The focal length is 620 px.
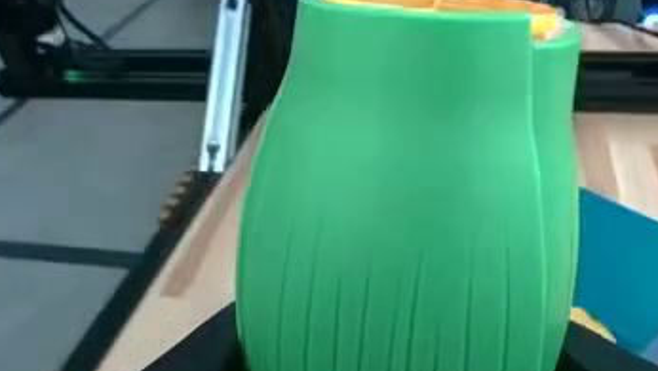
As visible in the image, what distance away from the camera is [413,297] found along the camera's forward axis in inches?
2.77

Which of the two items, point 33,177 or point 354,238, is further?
point 33,177

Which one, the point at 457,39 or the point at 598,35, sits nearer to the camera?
the point at 457,39

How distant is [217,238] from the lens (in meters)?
0.40

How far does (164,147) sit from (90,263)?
599mm

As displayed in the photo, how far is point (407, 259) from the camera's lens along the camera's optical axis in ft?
0.23

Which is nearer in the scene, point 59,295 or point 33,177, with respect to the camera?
point 59,295

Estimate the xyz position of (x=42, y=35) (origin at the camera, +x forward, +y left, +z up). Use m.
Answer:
(0.586, 0.266, 0.139)

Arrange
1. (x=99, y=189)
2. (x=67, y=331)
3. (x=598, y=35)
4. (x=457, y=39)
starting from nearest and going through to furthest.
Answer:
(x=457, y=39) → (x=598, y=35) → (x=67, y=331) → (x=99, y=189)

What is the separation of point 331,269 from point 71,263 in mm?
1781

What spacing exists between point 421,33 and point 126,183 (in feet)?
6.72

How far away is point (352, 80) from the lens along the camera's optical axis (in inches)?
2.76

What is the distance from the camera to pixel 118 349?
0.33 meters

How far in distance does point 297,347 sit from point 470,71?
0.04 metres

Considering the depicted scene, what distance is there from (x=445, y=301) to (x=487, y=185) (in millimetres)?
14

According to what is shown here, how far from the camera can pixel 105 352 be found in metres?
0.32

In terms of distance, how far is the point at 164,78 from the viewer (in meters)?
0.58

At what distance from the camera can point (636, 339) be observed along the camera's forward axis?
0.29 m

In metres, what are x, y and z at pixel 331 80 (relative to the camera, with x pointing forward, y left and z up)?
(0.072, 0.000, 0.012)

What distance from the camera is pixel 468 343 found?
2.80 inches

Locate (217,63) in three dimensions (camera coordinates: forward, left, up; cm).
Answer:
(48.1, 8.5, 9.2)

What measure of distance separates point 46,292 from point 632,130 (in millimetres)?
1533

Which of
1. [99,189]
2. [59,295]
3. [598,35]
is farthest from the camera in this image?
[99,189]
